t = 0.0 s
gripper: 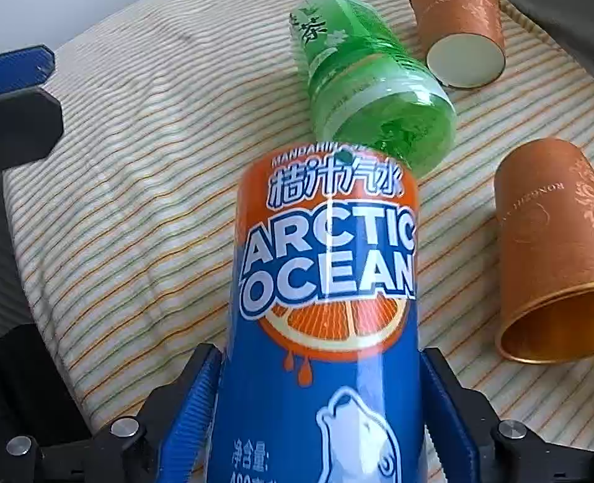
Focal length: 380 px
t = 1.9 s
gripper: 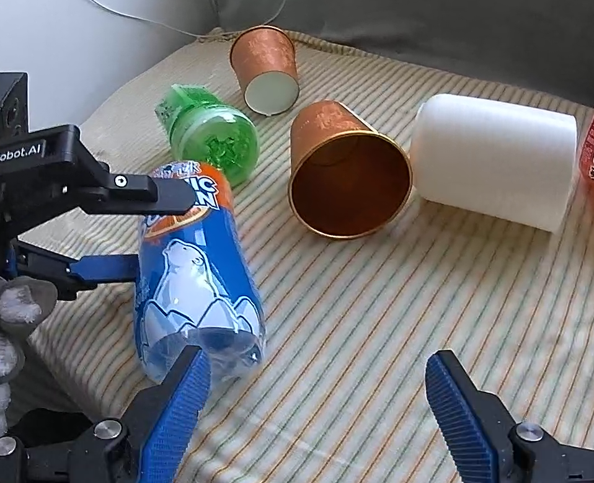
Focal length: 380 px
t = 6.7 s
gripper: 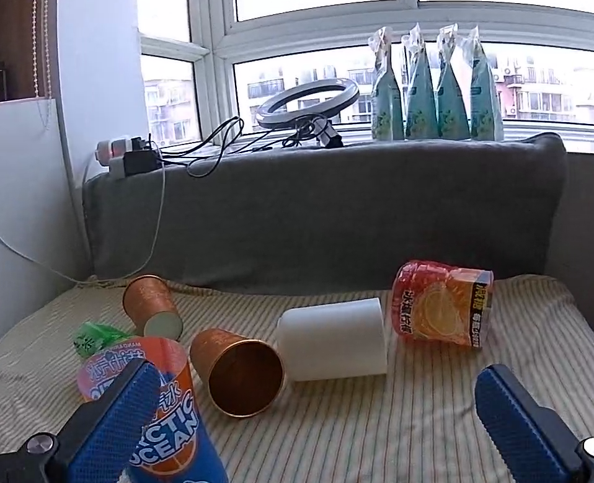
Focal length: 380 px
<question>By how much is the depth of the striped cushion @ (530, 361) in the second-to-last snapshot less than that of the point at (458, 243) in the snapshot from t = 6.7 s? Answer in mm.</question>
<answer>351 millimetres</answer>
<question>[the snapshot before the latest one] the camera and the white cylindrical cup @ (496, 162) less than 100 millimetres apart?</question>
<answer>nope</answer>
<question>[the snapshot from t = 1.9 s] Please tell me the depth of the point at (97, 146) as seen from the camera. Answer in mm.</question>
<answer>approx. 408 millimetres</answer>
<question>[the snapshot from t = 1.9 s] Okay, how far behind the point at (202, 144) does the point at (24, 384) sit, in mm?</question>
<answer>approx. 116 millimetres</answer>
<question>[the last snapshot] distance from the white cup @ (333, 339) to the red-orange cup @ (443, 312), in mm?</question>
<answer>approx. 106 millimetres</answer>
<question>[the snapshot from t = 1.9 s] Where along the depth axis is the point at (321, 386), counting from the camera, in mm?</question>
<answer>approx. 176 millimetres</answer>
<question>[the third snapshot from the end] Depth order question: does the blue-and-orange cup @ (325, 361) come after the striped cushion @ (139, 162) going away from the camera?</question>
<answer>nope</answer>
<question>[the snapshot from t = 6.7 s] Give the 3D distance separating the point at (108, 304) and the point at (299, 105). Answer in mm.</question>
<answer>approx. 644 millimetres</answer>
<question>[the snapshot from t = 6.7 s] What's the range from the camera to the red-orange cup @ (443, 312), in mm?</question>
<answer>approx. 330 millimetres</answer>
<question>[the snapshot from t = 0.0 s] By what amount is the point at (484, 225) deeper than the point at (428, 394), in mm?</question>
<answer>approx. 78 millimetres</answer>
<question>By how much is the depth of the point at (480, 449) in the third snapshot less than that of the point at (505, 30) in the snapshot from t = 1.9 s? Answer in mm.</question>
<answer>90 millimetres</answer>
